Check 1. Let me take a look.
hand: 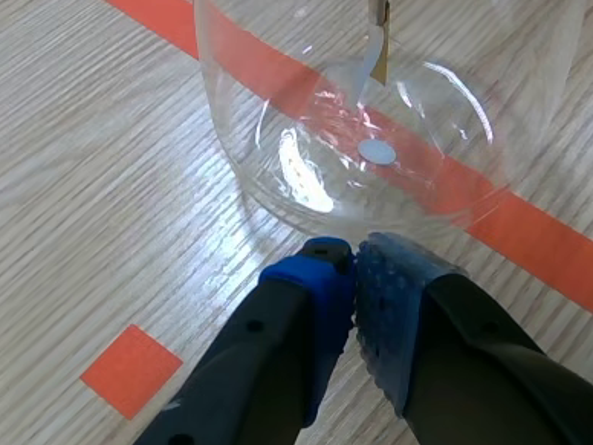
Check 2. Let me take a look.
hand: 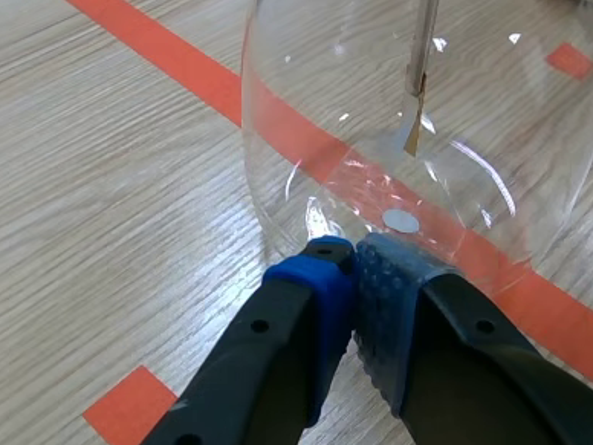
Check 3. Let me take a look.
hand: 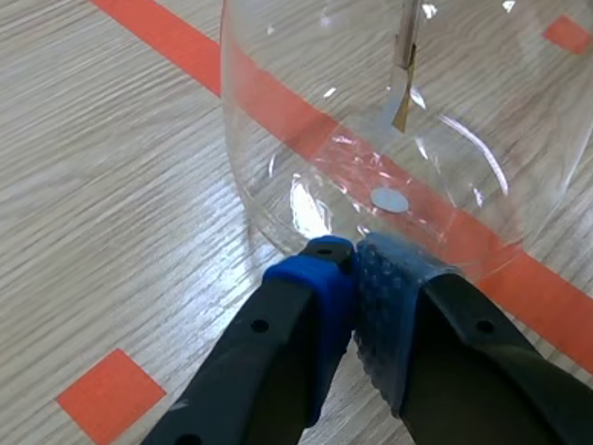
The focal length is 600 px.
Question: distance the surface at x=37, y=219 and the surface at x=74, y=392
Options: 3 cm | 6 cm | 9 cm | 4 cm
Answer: 6 cm

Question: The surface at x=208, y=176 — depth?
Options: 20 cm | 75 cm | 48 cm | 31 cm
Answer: 20 cm

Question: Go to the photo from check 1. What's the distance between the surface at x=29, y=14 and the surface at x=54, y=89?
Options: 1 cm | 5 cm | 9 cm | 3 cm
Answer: 5 cm

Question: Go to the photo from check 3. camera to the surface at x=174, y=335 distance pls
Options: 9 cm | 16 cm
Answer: 16 cm

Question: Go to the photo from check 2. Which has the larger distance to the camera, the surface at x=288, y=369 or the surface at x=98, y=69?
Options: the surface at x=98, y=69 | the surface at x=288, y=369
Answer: the surface at x=98, y=69

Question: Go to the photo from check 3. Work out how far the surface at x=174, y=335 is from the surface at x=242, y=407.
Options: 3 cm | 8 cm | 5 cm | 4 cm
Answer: 8 cm

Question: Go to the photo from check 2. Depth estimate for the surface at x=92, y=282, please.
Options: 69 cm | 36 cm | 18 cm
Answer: 18 cm

